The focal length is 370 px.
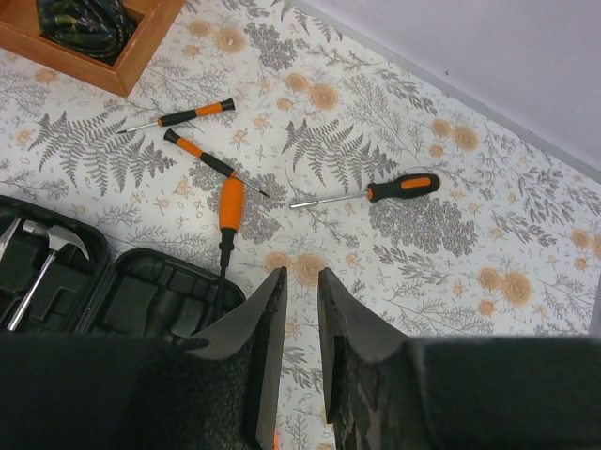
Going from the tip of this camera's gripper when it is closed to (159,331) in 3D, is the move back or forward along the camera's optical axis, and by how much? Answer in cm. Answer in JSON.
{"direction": "forward", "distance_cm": 22.4}

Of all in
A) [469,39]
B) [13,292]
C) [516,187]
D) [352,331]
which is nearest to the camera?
[352,331]

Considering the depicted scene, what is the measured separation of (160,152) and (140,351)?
1.451 ft

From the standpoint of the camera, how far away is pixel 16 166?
398 mm

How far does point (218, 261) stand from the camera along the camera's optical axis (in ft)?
1.368

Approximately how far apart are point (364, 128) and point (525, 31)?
0.222 metres

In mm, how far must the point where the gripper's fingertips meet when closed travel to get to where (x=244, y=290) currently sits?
279

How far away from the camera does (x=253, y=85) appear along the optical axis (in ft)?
1.583

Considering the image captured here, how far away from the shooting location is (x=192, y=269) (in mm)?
378

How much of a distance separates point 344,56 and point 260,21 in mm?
127

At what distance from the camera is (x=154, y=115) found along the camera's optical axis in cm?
44.5

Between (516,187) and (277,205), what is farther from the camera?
(516,187)

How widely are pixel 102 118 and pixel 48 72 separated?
3.37 inches

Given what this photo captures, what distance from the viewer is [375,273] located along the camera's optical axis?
452 mm

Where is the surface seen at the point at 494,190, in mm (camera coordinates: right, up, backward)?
(271, 55, -520)

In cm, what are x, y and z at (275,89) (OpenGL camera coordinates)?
(-3.8, 18.6, -48.8)

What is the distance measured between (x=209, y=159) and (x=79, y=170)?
0.476 ft

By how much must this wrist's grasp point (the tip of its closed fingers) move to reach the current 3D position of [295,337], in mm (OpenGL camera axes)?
(-9, -104, -264)

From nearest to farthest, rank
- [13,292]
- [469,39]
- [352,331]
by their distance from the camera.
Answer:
[352,331] → [13,292] → [469,39]

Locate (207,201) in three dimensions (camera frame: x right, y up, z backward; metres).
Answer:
(-0.113, 0.033, -0.432)

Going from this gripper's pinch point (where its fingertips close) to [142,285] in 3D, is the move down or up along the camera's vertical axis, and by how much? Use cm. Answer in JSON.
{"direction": "down", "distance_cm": 4.0}

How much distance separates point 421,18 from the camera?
483 millimetres

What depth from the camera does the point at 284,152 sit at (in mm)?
468

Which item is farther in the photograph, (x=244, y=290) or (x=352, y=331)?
(x=244, y=290)

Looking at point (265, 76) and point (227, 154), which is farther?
point (265, 76)

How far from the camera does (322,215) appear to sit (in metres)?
0.456

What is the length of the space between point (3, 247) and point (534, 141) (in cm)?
69.6
